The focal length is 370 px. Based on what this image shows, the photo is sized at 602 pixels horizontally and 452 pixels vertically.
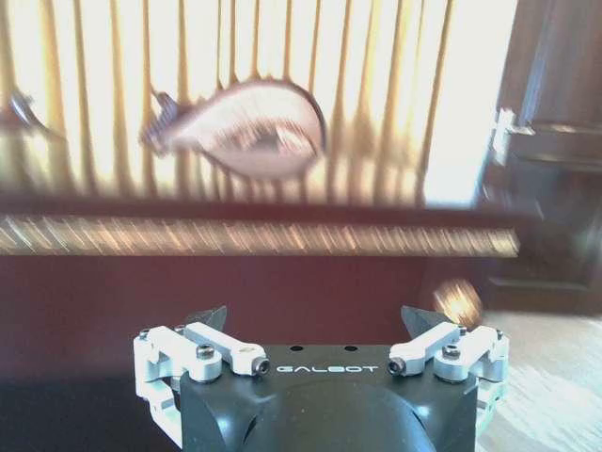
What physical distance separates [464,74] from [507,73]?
0.344m

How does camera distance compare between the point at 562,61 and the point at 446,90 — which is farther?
the point at 446,90

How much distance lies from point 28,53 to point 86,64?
0.928 ft

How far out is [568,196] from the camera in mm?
1742

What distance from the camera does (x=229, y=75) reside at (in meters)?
2.228

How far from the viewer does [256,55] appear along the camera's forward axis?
2255 mm

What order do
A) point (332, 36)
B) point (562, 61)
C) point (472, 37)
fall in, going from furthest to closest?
point (332, 36) → point (472, 37) → point (562, 61)

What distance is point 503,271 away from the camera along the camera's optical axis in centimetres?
184.0

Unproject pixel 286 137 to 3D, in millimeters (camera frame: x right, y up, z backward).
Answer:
(-46, 397, -1590)

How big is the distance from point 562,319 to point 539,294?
17.3cm

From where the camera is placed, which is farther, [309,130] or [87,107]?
[87,107]

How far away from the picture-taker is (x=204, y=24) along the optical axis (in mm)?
2104

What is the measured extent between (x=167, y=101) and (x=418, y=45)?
1695 mm

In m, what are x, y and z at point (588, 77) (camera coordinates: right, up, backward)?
(1.280, 0.665, -1.606)

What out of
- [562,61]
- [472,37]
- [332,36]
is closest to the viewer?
[562,61]

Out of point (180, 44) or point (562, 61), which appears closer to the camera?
point (562, 61)

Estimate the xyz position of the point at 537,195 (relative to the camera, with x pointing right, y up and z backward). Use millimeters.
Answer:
(1142, 160, -1735)

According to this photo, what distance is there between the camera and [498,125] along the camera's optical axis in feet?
5.476

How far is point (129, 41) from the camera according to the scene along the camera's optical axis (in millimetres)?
2050

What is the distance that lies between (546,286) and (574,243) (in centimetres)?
25.1

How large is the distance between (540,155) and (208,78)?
1.816 metres

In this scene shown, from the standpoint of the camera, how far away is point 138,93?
2.135m

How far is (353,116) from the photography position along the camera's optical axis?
2.469m
